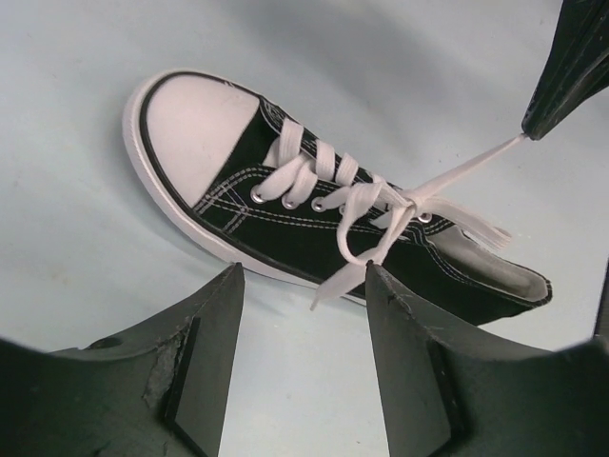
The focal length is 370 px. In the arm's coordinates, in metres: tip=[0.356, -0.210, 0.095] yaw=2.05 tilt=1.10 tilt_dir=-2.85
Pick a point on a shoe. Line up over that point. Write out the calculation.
Shoe: pixel (261, 192)
Going straight down, the gripper lands at: (257, 284)
Gap right in the image ~ -0.008 m
Gap up in the image ~ 0.045 m
Image right, in the arm's axes = (cos(yaw), sin(yaw)) = (cos(2.05), sin(2.05)) = (-0.461, 0.887)
Image up, in the arm's axes = (-sin(yaw), cos(yaw)) = (-0.887, -0.461)
Move = gap right * image right + gap up * image up = -0.008 * (-0.461, 0.887) + 0.045 * (-0.887, -0.461) = (-0.036, -0.028) m
New position = tip + move = (0.356, -0.210) + (-0.036, -0.028) = (0.320, -0.238) m
Distance to move = sqrt((-0.036)**2 + (-0.028)**2) = 0.046 m
Lined up to begin with (within 0.02 m)? 0.046 >= 0.02, so no
